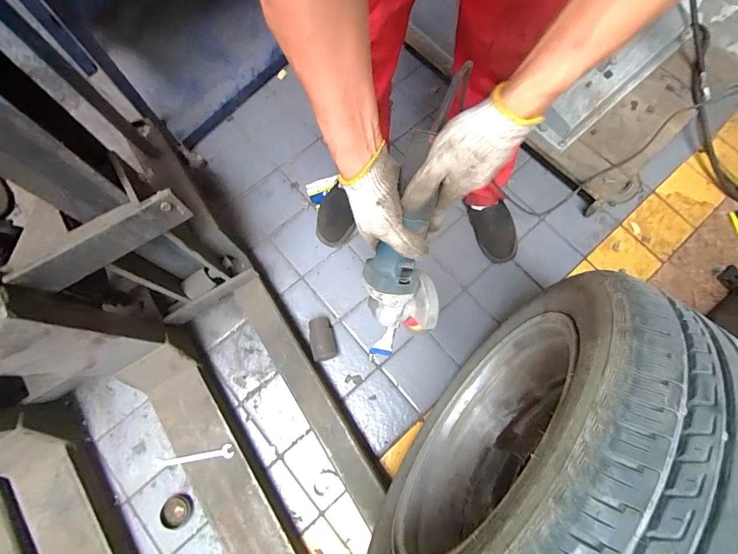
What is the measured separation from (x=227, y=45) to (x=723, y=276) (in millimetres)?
1547

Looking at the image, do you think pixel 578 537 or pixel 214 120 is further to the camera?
pixel 214 120

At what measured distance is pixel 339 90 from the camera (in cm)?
36.2

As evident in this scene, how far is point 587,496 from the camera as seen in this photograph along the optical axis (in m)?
0.274

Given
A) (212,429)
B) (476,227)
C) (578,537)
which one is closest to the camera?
(578,537)

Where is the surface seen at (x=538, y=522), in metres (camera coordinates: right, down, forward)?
(0.134, 0.195, 0.286)

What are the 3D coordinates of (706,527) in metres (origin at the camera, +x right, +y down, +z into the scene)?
(0.247, 0.183, 0.264)

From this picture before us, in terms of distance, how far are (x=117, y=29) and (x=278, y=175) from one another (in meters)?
0.614

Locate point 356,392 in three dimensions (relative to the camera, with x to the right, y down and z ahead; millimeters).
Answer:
(-31, 283, 883)

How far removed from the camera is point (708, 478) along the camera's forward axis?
0.904 ft

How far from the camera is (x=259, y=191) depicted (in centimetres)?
103.0

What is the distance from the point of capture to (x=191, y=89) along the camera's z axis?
1.047 meters

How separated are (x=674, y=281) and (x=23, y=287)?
1358mm

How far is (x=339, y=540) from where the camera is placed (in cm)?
79.4

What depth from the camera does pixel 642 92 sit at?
1041mm

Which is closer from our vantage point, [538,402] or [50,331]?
[50,331]

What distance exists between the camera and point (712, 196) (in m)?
1.057

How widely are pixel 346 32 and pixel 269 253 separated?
0.704 metres

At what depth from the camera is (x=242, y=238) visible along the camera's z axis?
98.6 centimetres

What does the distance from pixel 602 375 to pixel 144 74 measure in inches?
51.16

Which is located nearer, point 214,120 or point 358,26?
point 358,26

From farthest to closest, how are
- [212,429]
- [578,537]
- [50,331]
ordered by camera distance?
[212,429], [50,331], [578,537]

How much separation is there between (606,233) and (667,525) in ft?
3.018
